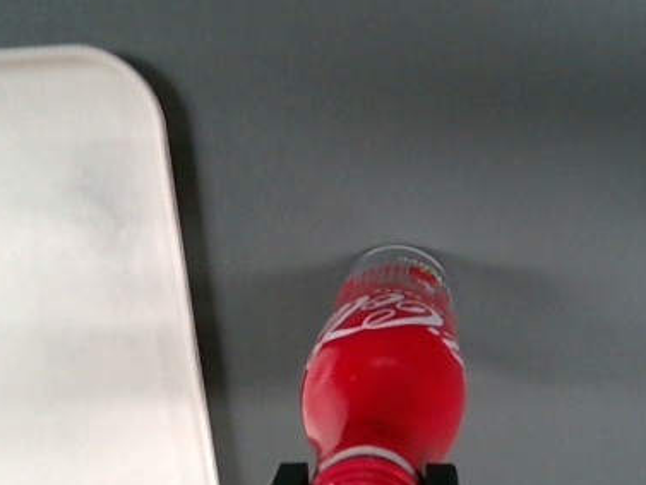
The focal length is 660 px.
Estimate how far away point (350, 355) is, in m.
0.186
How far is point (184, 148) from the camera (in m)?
0.291
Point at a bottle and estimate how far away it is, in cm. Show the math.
Position in the image: (377, 386)
Edge pixels: (303, 428), (457, 430)
Size in pixels = √((457 − 303)² + (430 − 428)²) = 154 px
True size ≈ 4.3 cm
Distance = focal length × true size / size in pixels = 660 × 4.3 / 154 = 18.4 cm
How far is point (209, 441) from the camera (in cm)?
32.7
